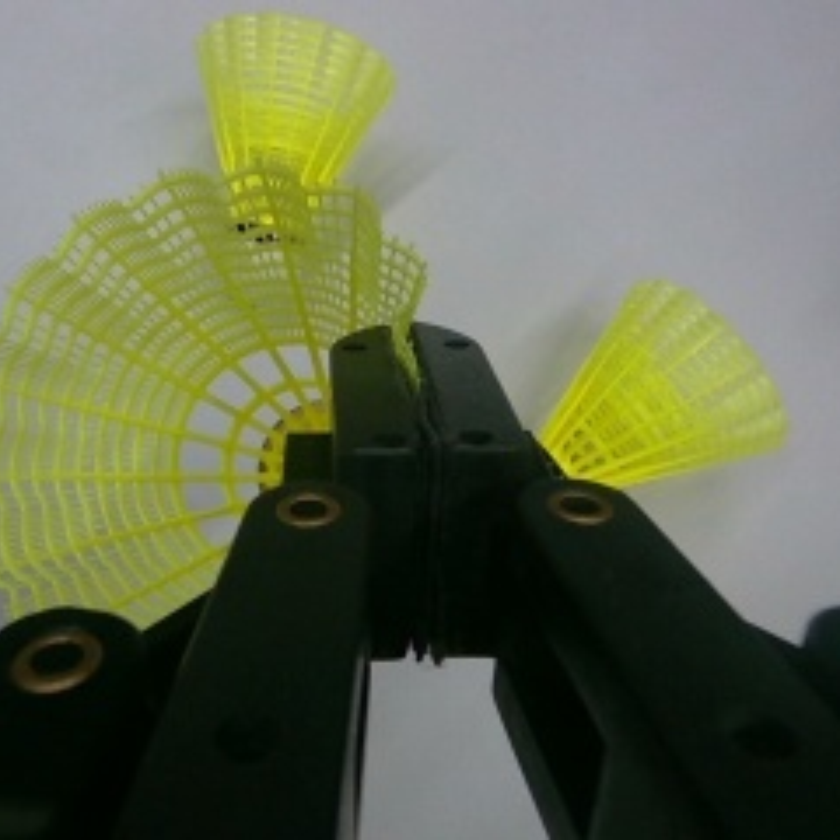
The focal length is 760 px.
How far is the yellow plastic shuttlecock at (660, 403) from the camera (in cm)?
21.3
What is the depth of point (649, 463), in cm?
21.8
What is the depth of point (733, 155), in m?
0.297
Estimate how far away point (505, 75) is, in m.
0.296
